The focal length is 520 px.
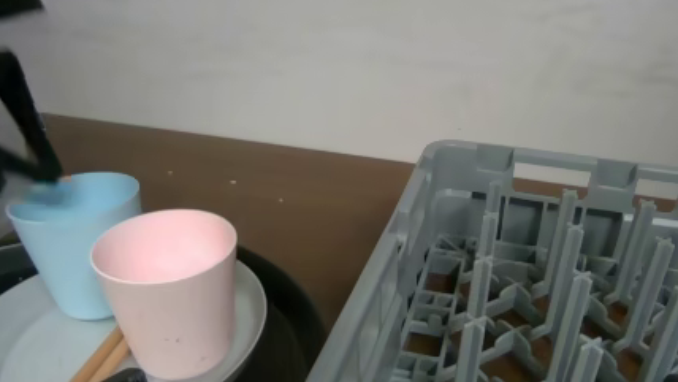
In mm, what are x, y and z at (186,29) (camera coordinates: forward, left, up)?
(674, 188, 201)

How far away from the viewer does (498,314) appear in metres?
0.371

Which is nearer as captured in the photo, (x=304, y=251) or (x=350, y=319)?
(x=350, y=319)

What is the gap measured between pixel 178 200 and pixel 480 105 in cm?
35.1

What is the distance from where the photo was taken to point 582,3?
0.513m

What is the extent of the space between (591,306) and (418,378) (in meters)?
0.157

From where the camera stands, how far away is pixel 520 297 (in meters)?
0.377

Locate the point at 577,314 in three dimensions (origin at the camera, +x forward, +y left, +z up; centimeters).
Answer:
(29.4, -14.4, -7.5)

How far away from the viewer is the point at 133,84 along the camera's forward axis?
28.98 inches

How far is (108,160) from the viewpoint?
65.2 cm

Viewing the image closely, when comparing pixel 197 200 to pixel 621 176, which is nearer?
pixel 621 176

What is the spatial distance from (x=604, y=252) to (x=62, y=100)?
74.6cm

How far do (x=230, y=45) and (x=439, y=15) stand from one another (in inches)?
10.37

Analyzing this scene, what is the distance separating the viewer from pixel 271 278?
395mm

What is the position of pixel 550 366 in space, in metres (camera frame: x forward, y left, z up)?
(0.305, -0.133, -0.110)

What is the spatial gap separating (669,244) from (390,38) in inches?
14.93

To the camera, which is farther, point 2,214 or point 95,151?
point 95,151

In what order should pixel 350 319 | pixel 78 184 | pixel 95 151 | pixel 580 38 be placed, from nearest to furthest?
1. pixel 350 319
2. pixel 78 184
3. pixel 580 38
4. pixel 95 151

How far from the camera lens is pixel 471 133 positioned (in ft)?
1.992

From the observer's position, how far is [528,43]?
1.788 feet

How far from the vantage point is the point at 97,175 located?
0.390 metres

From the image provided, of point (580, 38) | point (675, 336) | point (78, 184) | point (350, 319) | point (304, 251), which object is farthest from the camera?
point (580, 38)

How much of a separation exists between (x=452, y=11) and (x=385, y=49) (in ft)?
0.285
